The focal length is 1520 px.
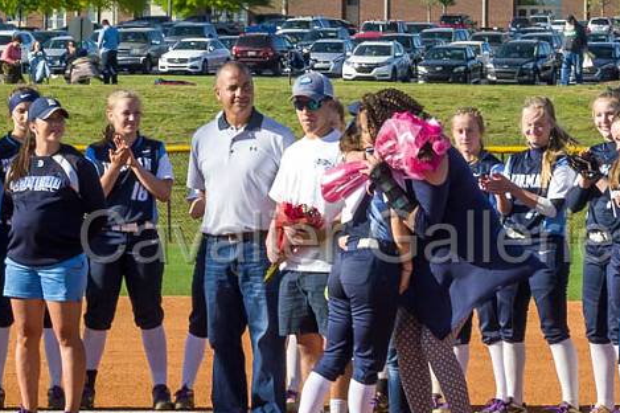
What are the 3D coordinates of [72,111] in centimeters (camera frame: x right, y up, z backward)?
(-551, 219, -3563)

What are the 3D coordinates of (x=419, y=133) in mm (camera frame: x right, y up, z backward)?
(566, 379, -7862)

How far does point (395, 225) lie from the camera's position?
7.99 meters

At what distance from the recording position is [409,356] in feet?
27.5

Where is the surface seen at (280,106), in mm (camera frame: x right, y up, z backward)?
(-677, 2333, -35765)

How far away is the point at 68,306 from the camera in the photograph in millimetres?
9425

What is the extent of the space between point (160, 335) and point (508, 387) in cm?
250

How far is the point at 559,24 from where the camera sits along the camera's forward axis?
74809 millimetres

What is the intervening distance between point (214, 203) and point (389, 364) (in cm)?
146

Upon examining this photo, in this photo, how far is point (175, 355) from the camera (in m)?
13.5

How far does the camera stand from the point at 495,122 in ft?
112

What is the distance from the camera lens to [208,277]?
9397 millimetres

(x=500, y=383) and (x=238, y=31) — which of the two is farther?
(x=238, y=31)

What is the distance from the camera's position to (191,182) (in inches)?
385

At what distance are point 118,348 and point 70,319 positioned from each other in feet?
14.9

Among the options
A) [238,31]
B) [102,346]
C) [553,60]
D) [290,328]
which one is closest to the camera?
[290,328]

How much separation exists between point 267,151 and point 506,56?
35865mm

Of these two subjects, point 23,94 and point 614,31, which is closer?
point 23,94

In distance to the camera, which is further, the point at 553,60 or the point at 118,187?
the point at 553,60

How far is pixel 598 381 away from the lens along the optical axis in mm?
10124

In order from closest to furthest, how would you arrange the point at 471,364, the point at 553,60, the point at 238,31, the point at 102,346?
the point at 102,346, the point at 471,364, the point at 553,60, the point at 238,31

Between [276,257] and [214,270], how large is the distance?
710 millimetres

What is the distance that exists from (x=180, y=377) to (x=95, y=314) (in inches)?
68.3
